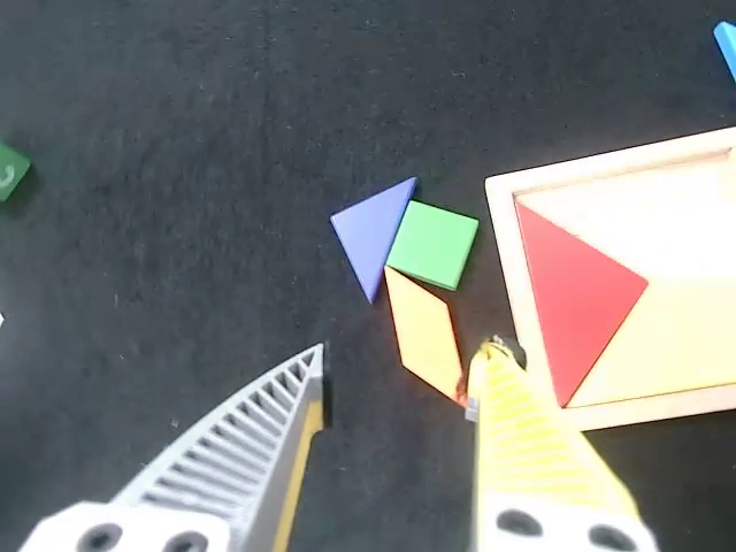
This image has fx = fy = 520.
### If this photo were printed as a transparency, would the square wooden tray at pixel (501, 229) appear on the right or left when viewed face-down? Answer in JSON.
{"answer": "left"}

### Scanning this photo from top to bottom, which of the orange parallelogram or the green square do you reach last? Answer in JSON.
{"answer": "the orange parallelogram"}

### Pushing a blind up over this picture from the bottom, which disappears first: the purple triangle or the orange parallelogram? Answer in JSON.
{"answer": "the orange parallelogram"}

